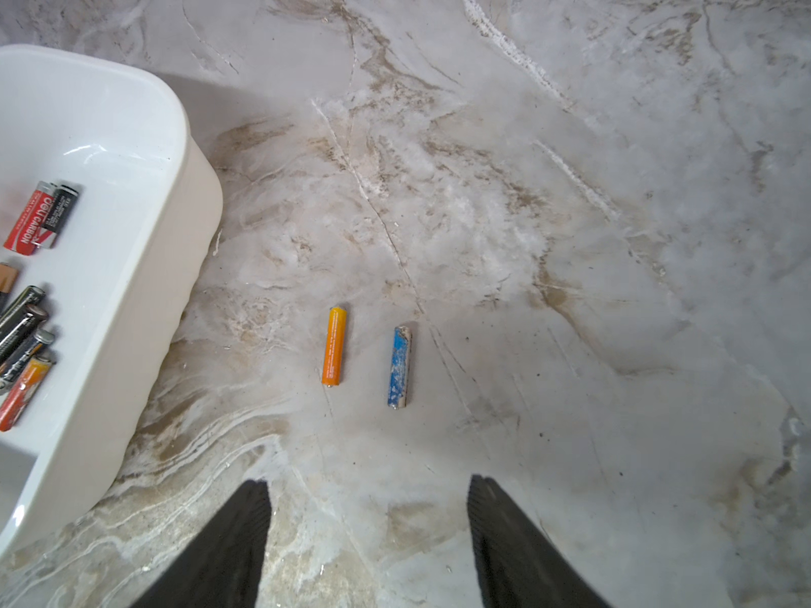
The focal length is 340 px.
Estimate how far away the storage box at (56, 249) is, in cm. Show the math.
True span ≈ 23.8 cm
Edge pixels: (56, 49), (56, 531)
Apparent span = 531 - 49 = 482 px
Depth = focal length · true span / apparent span = 340 · 23.8 / 482 = 16.8 cm
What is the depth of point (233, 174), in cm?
24.0
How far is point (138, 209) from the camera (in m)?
0.24
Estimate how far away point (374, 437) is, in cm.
19.4
